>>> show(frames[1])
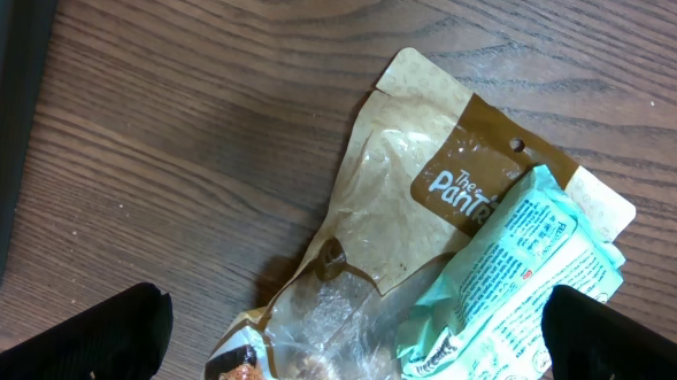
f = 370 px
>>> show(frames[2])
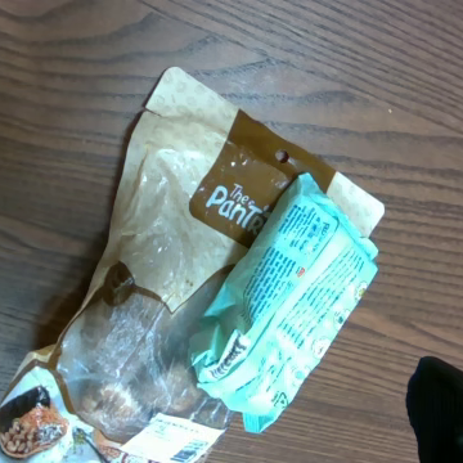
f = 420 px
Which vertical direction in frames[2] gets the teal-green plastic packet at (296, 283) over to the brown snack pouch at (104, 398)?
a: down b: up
a: down
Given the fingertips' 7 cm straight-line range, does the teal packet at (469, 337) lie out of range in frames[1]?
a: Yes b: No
a: Yes
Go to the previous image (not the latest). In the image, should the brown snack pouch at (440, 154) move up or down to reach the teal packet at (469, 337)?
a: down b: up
a: down
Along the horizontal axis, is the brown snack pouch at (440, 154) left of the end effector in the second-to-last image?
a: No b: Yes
a: No
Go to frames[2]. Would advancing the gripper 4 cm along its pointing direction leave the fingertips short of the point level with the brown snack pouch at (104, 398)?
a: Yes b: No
a: Yes
